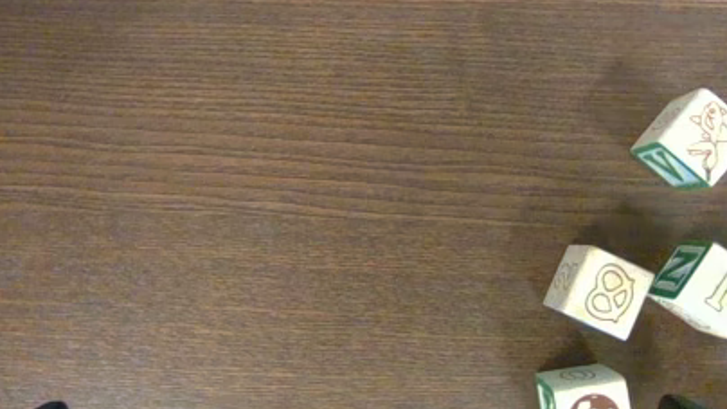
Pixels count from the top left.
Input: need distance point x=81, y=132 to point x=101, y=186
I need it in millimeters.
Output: About 28 mm apart.
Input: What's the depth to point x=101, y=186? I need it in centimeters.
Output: It's about 28.0 cm away.
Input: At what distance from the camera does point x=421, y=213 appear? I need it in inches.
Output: About 10.8 in from the camera.
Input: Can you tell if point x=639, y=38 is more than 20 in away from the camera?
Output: no
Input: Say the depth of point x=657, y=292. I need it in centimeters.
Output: It's roughly 25.5 cm from the lens.
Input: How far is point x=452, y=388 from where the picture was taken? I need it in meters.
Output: Somewhere near 0.269 m.
